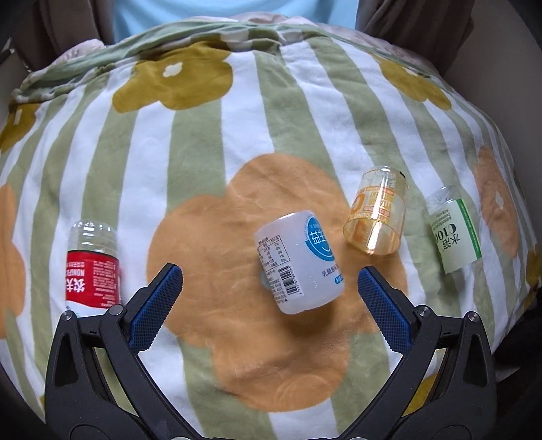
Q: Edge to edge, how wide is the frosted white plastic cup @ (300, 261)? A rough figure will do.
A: 58 mm
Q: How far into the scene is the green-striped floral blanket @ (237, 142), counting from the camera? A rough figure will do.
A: 263 mm
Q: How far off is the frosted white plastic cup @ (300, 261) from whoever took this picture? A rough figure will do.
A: 156 mm
